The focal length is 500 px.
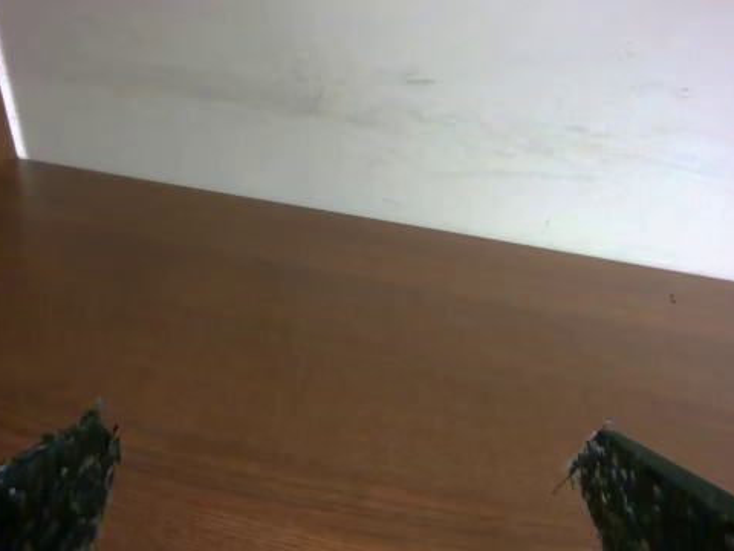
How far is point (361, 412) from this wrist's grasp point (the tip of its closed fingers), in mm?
250

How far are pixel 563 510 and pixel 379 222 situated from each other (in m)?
0.399

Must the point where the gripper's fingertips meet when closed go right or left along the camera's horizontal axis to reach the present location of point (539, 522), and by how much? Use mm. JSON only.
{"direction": "right", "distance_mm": 100}

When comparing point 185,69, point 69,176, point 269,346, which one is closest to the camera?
point 269,346

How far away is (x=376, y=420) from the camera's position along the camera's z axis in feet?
1.096

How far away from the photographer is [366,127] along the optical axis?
58.5 cm

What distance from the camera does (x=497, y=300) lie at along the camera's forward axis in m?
0.491

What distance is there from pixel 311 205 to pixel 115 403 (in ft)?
1.247

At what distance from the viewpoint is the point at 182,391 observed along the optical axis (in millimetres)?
333

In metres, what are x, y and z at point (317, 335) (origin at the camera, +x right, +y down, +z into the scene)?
(-0.040, 0.049, 0.404)

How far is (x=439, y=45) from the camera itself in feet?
1.744

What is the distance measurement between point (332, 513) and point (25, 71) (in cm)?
66.4

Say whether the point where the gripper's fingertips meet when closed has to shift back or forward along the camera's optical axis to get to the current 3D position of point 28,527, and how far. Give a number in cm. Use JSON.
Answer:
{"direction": "back", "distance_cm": 2.5}

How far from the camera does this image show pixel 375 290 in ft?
1.571

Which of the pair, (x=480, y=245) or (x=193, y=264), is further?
(x=480, y=245)

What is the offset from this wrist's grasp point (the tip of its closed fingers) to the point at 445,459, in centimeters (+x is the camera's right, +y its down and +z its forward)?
(5.2, 8.2, 21.7)

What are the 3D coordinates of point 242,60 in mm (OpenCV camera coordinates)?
(-144, -248, 570)

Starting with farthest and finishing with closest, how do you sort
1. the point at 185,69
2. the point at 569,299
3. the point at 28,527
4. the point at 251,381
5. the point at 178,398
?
the point at 185,69 → the point at 569,299 → the point at 251,381 → the point at 178,398 → the point at 28,527

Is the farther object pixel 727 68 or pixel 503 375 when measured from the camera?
pixel 727 68

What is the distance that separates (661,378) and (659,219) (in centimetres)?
24.7

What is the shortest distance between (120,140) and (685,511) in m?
0.709

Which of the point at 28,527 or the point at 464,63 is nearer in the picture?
the point at 28,527

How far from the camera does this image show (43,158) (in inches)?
26.29

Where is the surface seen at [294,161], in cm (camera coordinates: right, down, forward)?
(-9.1, -14.2, 61.9)

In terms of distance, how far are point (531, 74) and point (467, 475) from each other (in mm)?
423

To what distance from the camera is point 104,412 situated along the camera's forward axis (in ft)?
1.008

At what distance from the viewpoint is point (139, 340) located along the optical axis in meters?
0.370
